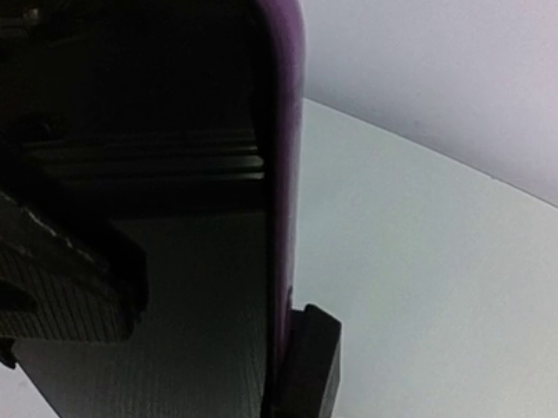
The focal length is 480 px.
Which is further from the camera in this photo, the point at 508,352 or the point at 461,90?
the point at 461,90

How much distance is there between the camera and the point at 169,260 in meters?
0.073

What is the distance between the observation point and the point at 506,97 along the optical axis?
451 millimetres

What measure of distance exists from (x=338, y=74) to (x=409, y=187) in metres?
0.188

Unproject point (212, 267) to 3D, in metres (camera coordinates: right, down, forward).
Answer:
(-0.010, 0.009, 0.072)

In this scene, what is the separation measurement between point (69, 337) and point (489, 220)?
0.428 m

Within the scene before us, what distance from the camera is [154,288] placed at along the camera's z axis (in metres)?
0.077

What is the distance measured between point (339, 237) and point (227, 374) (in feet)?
1.061

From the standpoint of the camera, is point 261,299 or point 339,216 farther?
point 339,216

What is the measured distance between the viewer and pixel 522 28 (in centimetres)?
40.1

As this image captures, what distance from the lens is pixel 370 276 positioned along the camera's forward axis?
0.372 m

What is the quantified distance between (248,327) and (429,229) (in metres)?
0.367

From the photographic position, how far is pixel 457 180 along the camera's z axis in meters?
0.472

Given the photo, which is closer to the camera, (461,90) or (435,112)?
(461,90)

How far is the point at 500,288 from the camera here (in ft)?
1.194

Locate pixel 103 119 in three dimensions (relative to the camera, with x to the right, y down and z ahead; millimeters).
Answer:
(-24, -12, 62)

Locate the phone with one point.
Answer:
(148,155)

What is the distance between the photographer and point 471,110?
48.4 cm
